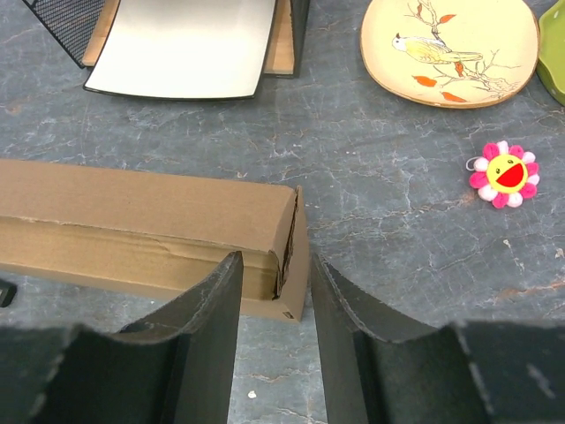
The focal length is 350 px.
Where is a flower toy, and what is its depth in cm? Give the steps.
Position in the image: (505, 178)
Opposite edges: (470, 177), (537, 171)
Apparent span = sqrt((537 - 470)^2 + (177 - 171)^2) = 67 px
Physical span ≈ 6.6 cm
Distance from the camera = focal length * physical span / apparent span = 350 * 6.6 / 67 = 34.5 cm
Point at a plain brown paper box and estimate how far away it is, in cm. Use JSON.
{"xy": [128, 231], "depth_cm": 16.7}
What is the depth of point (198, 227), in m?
0.162
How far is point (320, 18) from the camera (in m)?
0.455
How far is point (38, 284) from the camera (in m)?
0.375
